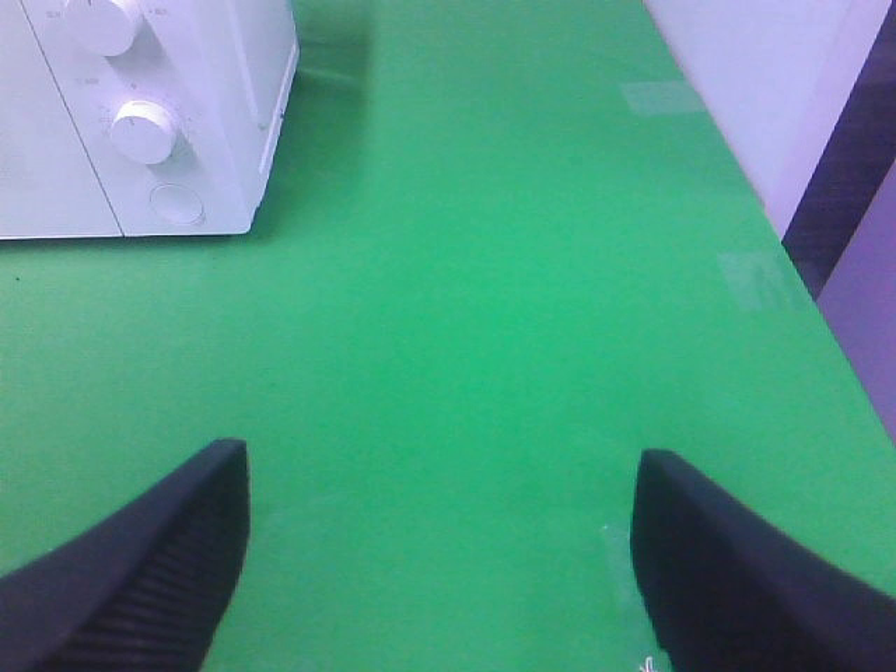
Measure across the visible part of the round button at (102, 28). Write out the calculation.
True size ≈ 3.6 cm
Endpoints: (69, 28), (139, 28)
Size in pixels = 139 - 69 = 70 px
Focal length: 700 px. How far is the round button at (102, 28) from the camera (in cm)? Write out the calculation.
Distance = focal length · true size / size in pixels = 700 · 3.6 / 70 = 36.0 cm
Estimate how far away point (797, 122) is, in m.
0.534
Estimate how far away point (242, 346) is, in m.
0.466
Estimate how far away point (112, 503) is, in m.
0.391
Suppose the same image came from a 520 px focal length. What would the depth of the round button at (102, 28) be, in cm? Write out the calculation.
Distance = focal length · true size / size in pixels = 520 · 3.6 / 70 = 26.7 cm
